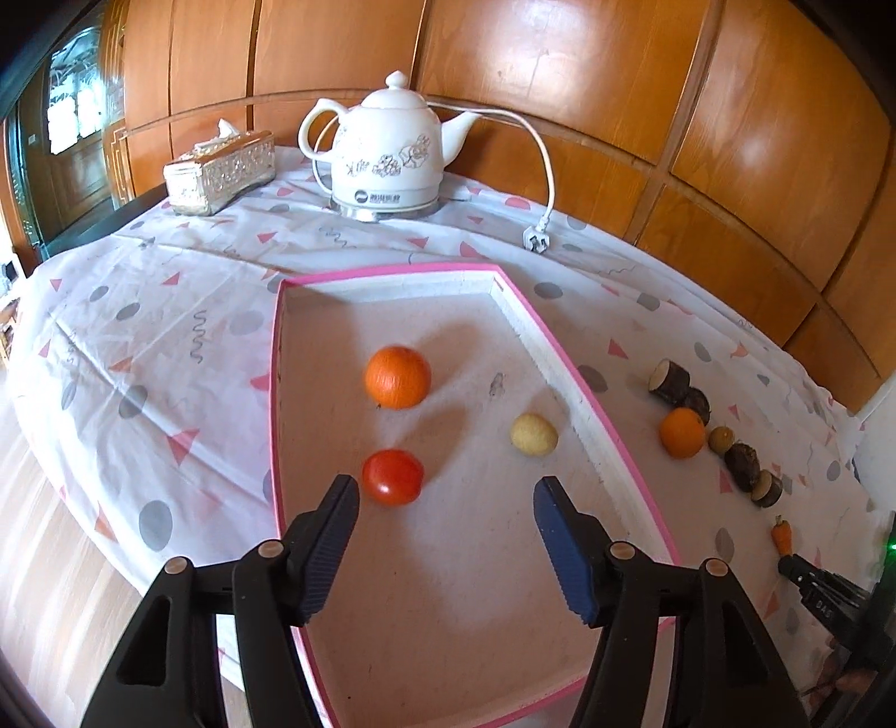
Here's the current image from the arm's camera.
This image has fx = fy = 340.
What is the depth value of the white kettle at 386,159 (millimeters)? Approx. 320 mm
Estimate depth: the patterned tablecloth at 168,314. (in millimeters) Approx. 234 mm
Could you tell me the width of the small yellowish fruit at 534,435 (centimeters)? Approx. 2.9 cm
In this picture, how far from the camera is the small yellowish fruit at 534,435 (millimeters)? Approx. 189 mm
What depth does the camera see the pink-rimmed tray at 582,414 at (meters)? Approx. 0.211 m
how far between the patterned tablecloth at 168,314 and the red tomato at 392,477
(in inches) Approx. 10.4 in
